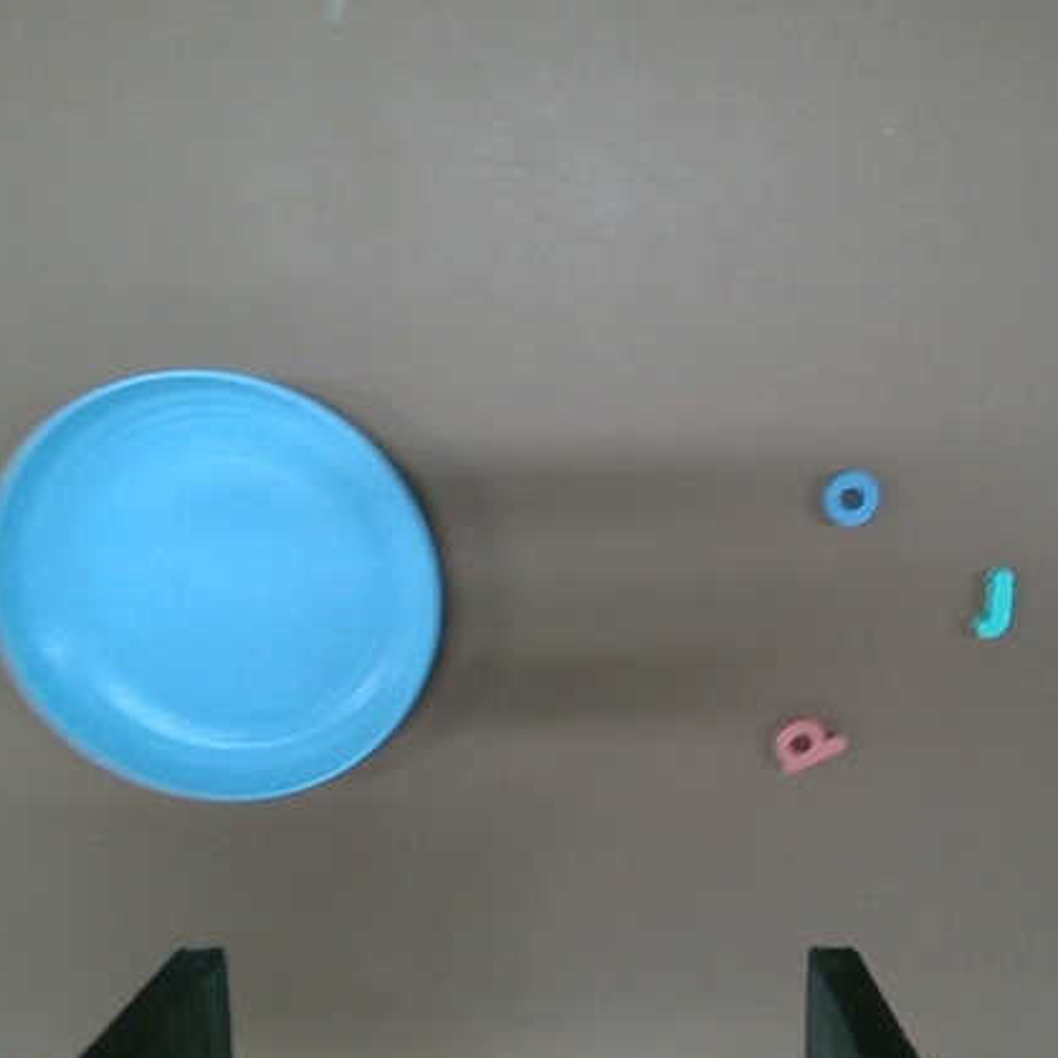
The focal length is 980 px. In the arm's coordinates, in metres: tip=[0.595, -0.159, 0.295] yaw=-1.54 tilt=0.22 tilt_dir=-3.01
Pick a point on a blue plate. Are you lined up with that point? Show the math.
Blue plate: pixel (211, 563)
Spot straight below the gripper: (543, 530)
Offset right in the image ≈ -0.152 m
Offset up in the image ≈ -0.008 m
Image right, in the arm's axes = (cos(yaw), sin(yaw)) = (cos(-1.54), sin(-1.54)) = (0.031, -1.000)
Image up, in the arm's axes = (-sin(yaw), cos(yaw)) = (1.000, 0.031)
Move = offset right × image right + offset up × image up = -0.152 × (0.031, -1.000) + (-0.008) × (1.000, 0.031) = (-0.013, 0.152) m
Goal = tip + move = (0.595, -0.159) + (-0.013, 0.152) = (0.582, -0.007) m
Distance to move = √((-0.013)² + 0.152²) = 0.153 m
Lined up (within 0.02 m)? 0.153 ≥ 0.02, so no
